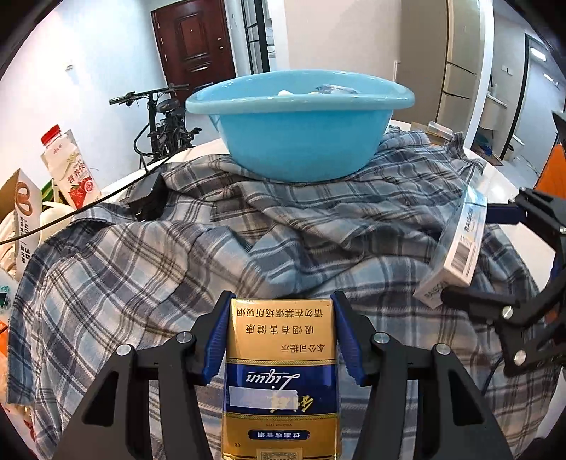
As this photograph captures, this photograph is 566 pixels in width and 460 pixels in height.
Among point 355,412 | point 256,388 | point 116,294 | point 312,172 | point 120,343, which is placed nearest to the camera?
point 256,388

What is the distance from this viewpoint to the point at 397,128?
34.0cm

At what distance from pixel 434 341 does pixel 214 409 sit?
18.1cm

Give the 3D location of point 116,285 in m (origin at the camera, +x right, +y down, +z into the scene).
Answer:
(-0.168, 0.047, 0.168)

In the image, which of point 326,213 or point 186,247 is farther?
point 326,213

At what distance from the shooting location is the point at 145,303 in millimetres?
160

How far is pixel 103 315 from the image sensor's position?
0.467 feet

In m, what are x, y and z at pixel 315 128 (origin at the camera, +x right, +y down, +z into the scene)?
(0.030, -0.103, 0.182)

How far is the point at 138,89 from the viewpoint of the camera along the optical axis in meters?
1.413

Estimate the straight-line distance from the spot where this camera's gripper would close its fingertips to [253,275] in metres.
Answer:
0.024

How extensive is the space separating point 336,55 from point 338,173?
1477 mm

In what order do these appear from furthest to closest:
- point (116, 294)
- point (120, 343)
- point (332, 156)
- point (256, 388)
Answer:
point (332, 156) > point (116, 294) > point (120, 343) > point (256, 388)

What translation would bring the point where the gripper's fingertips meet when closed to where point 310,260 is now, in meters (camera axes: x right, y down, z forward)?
(0.023, -0.016, 0.051)

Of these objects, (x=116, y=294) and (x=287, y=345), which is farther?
(x=116, y=294)

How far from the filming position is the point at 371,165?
0.273 m

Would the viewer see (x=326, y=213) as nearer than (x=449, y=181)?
Yes

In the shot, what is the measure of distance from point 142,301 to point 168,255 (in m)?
0.050

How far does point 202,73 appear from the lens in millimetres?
2720

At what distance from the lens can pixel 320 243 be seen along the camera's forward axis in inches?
7.27

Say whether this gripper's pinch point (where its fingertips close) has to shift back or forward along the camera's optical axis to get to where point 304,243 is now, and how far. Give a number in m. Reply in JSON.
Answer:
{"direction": "forward", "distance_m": 0.057}

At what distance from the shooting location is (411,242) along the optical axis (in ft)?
0.584

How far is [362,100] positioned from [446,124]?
1.729 meters

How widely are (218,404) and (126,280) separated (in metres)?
0.148

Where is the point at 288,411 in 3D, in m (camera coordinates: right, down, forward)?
(0.003, 0.075, 0.073)

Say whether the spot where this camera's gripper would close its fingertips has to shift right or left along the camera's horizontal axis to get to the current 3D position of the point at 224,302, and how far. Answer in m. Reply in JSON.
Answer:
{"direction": "left", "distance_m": 0.029}

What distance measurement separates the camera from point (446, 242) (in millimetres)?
119

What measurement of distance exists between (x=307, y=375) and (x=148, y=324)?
0.145 metres
